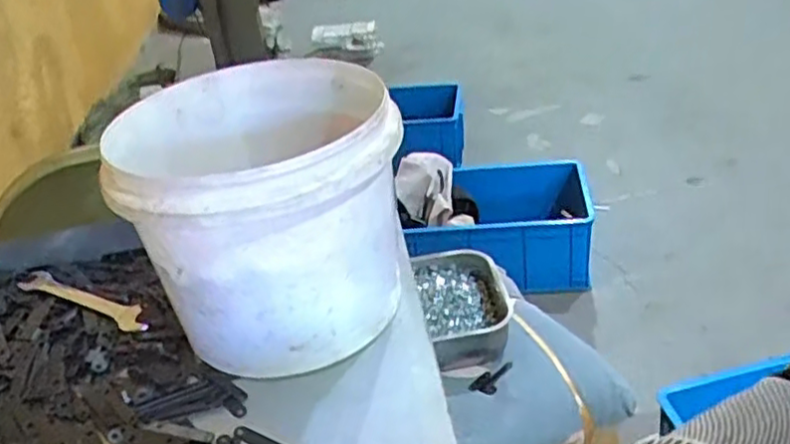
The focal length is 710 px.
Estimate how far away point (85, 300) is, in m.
0.552
